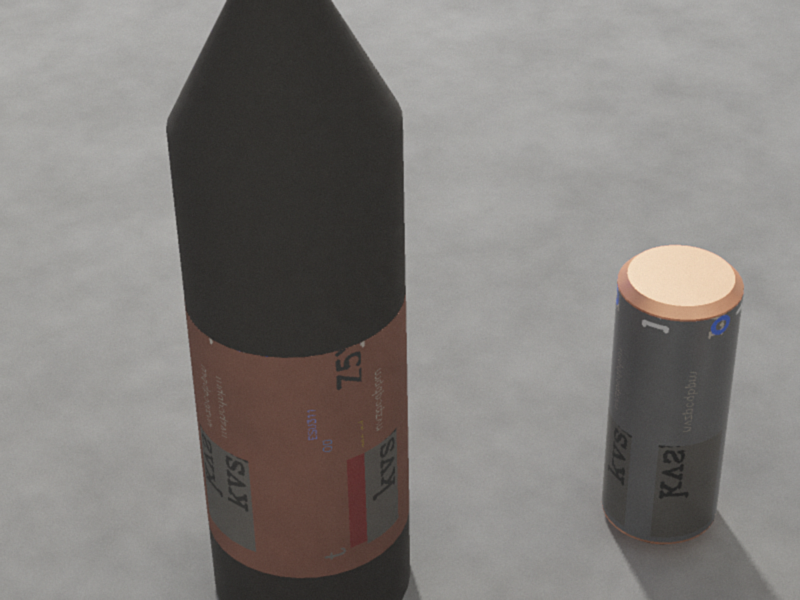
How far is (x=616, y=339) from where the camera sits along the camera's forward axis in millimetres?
735

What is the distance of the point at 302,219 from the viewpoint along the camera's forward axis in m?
0.609

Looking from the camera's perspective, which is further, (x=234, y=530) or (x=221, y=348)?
(x=234, y=530)

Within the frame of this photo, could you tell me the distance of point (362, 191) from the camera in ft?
2.017

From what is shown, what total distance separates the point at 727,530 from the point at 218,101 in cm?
33.4

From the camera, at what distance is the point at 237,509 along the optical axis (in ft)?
2.298

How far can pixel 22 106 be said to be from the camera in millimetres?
1127

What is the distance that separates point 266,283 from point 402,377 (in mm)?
89

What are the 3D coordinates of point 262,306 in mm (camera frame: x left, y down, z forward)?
(51, 2, 632)

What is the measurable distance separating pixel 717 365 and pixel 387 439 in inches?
5.72

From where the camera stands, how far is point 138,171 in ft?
3.468

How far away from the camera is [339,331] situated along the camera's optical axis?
25.29 inches

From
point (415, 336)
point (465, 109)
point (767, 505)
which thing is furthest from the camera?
point (465, 109)

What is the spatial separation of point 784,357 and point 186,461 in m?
0.315

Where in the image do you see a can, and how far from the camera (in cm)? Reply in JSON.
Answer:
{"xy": [670, 392], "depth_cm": 72.5}

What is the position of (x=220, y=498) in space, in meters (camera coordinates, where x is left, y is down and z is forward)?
(0.074, 0.082, 0.707)

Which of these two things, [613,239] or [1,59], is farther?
[1,59]

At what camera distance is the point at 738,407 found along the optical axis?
86.1 centimetres
